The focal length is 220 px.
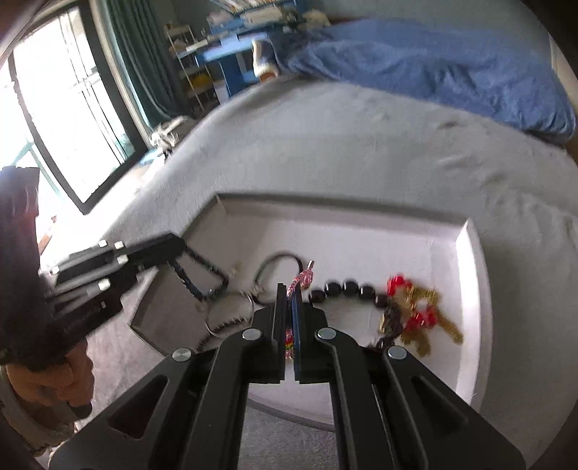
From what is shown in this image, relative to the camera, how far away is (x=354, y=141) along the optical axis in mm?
358

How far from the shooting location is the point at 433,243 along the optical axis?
192 millimetres

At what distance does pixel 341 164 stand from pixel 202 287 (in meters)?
0.257

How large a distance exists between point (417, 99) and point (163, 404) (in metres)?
0.823

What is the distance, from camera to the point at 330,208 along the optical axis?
22.2cm

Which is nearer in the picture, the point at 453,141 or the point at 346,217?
the point at 346,217

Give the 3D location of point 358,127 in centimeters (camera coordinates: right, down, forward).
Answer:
(14.7, -22.3, 39.5)

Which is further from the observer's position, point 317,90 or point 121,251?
point 317,90

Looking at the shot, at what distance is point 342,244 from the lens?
21.9 centimetres

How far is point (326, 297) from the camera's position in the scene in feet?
0.615

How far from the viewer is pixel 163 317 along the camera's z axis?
0.633 ft

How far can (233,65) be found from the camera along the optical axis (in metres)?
1.419

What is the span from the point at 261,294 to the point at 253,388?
8.8cm

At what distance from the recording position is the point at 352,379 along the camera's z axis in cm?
5.4

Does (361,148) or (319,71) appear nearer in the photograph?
(361,148)

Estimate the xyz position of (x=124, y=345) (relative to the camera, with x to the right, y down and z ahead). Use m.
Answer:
(-0.187, 0.125, 0.185)

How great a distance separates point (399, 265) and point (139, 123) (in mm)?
2123

